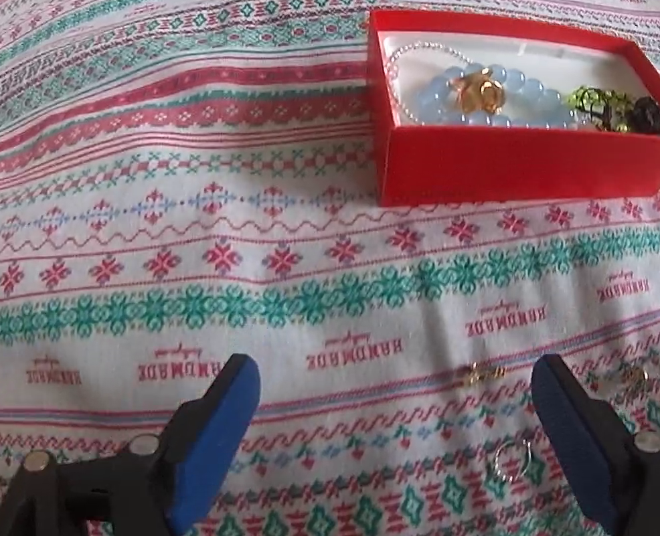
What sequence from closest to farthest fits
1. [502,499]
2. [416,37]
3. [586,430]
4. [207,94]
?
[586,430] < [502,499] < [416,37] < [207,94]

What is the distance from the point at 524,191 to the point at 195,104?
7.53 inches

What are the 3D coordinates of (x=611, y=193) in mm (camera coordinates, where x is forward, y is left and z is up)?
(194, -161, 43)

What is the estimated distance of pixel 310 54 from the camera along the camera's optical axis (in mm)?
239

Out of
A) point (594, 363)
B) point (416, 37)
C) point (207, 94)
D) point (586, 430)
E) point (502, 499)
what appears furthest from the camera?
point (207, 94)

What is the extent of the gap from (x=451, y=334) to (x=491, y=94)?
117mm

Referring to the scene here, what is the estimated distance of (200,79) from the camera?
223 millimetres

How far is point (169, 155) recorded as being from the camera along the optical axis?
200 mm

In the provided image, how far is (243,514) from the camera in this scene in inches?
5.37

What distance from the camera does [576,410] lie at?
0.252 ft

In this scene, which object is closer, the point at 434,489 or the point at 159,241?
the point at 434,489

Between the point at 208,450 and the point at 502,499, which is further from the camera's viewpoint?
the point at 502,499

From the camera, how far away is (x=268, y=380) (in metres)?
0.162

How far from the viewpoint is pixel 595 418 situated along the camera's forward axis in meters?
0.072

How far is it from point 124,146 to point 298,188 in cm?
10.2

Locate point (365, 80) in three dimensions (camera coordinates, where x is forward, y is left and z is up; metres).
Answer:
(0.235, -0.019, 0.115)

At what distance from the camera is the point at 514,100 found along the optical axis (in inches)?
7.06

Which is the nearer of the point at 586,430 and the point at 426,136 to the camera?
the point at 586,430

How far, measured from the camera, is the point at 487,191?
0.628 feet

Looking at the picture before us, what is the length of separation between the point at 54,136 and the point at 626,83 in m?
0.362

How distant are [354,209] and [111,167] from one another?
134mm

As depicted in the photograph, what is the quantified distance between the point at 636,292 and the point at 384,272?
0.434ft

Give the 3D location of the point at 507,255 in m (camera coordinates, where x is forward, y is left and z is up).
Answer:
(0.182, -0.083, 0.006)
